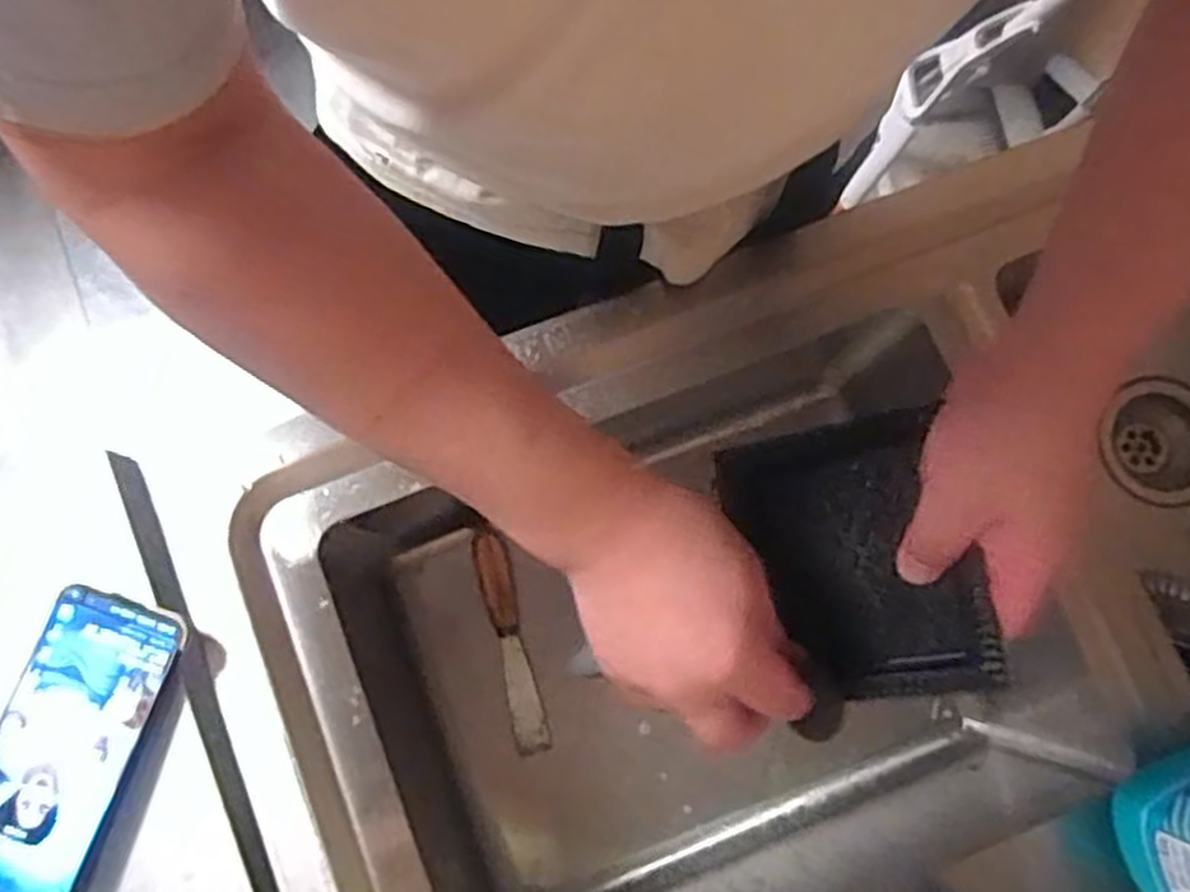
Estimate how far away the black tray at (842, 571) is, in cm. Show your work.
Edges: (825, 425), (891, 697)
Actual size ~ 14.0 cm
Size in pixels = sqrt((891 - 825)**2 + (697 - 425)**2) = 280 px
Focal length ~ 870 px
Distance from the camera = focal length * actual size / size in pixels = 870 * 14.0 / 280 = 43.5 cm
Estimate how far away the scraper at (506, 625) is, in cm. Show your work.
Edges: (482, 524), (536, 752)
Actual size ~ 19.2 cm
Size in pixels = sqrt((536 - 482)**2 + (752 - 524)**2) = 234 px
Distance from the camera = focal length * actual size / size in pixels = 870 * 19.2 / 234 = 71.4 cm
